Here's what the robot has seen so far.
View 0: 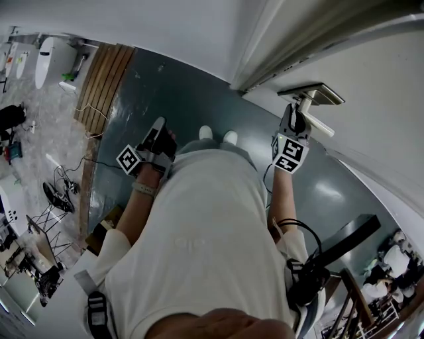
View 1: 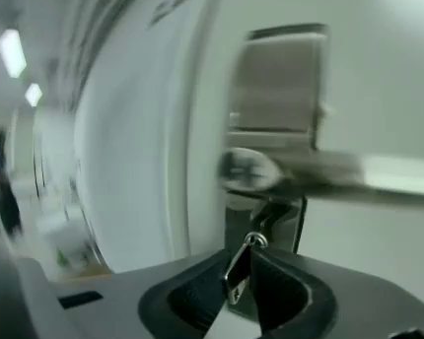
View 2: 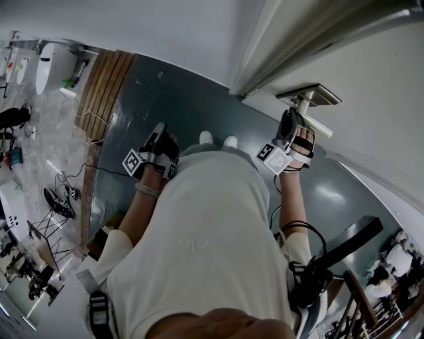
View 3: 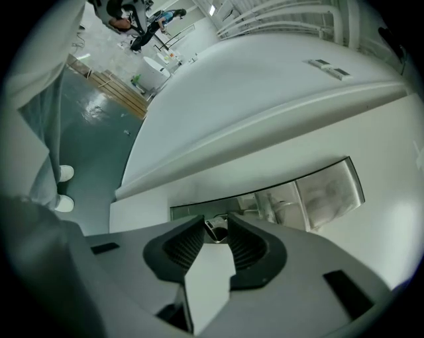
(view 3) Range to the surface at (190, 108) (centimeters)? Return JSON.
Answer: {"value_cm": 52.0}
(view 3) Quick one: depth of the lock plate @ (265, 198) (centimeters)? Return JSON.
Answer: {"value_cm": 12.6}
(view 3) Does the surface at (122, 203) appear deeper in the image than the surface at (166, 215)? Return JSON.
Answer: {"value": true}
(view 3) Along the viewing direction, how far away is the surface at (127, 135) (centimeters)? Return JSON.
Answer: {"value_cm": 91.4}
